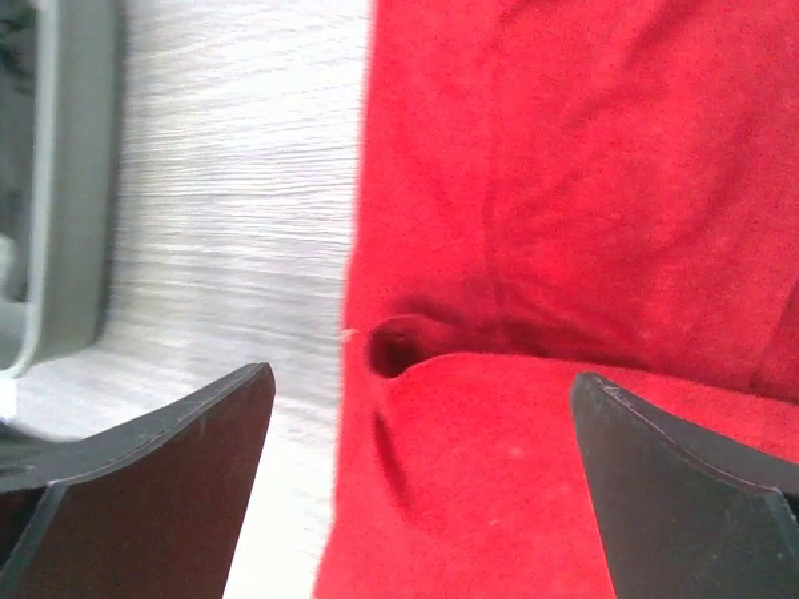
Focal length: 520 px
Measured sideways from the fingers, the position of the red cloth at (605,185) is eight centimetres right.
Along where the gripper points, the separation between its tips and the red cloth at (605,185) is twelve centimetres.
